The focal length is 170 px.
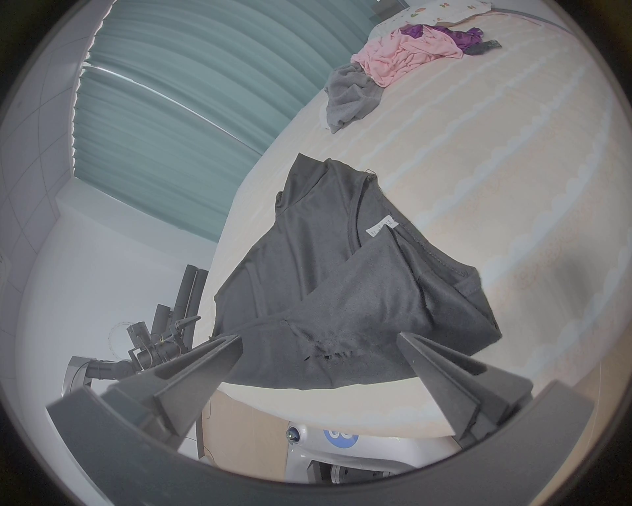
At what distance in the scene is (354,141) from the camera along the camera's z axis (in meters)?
0.291

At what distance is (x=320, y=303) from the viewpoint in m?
0.191

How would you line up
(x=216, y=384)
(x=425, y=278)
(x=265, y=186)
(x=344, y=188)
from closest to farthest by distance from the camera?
(x=216, y=384)
(x=425, y=278)
(x=344, y=188)
(x=265, y=186)

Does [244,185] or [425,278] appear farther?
[244,185]

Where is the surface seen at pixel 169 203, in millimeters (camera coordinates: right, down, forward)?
(-1899, -638, 1742)

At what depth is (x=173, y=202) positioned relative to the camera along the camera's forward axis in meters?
1.747

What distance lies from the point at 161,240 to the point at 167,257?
0.865ft

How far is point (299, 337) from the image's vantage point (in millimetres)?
196

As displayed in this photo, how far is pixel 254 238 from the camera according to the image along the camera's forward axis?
487 mm

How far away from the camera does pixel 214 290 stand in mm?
663

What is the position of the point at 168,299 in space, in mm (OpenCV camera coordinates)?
(-1867, 594, 1695)

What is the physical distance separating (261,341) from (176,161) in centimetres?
208.1

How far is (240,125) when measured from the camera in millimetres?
1214

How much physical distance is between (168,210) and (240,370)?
8.328 feet

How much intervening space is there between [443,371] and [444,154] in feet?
0.697

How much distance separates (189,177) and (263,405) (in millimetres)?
2176

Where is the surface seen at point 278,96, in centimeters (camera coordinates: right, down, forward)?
(-30.5, -128.1, 107.5)

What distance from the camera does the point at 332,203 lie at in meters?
0.263

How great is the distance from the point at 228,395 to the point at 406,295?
1.531 feet

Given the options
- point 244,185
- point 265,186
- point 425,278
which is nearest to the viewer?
point 425,278

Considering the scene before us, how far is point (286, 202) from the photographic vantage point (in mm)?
367

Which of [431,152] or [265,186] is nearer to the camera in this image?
[431,152]
